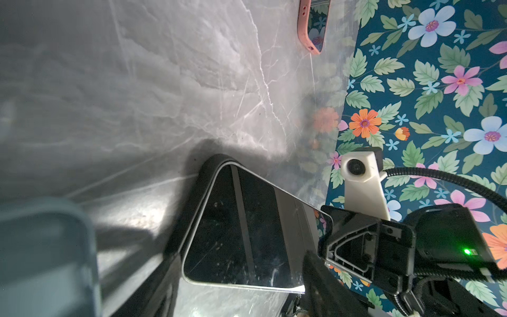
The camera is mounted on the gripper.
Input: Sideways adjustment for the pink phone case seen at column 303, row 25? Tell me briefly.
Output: About 6.6 cm to the right.
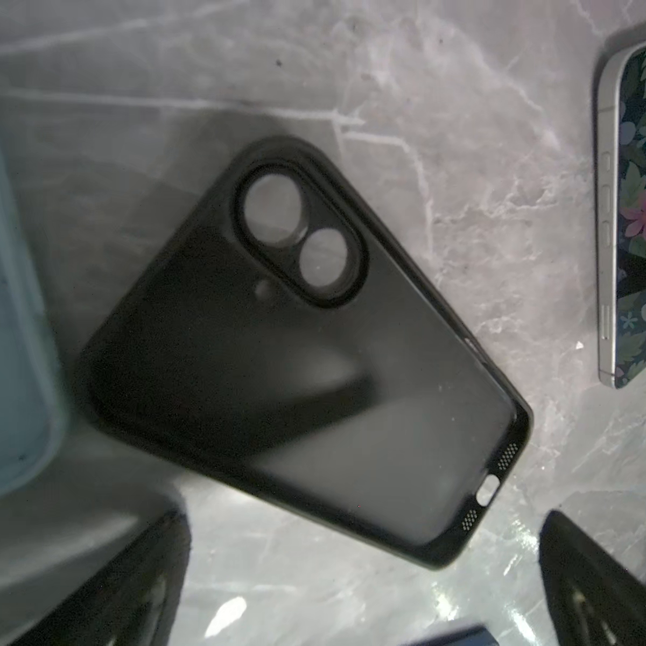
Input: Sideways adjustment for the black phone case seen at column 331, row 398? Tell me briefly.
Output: About 1.0 cm to the left.
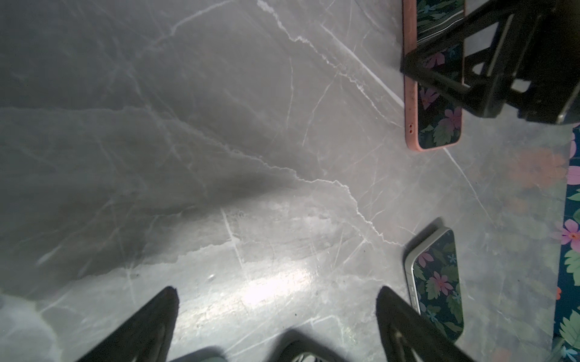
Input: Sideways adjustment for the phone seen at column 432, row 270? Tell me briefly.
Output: About 16.1 cm to the right.
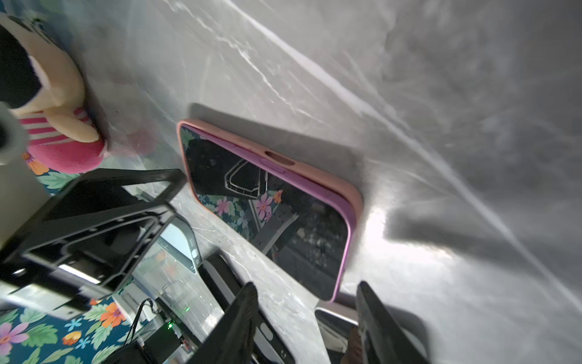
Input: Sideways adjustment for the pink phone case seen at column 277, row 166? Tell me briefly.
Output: About 1.3 cm to the left.
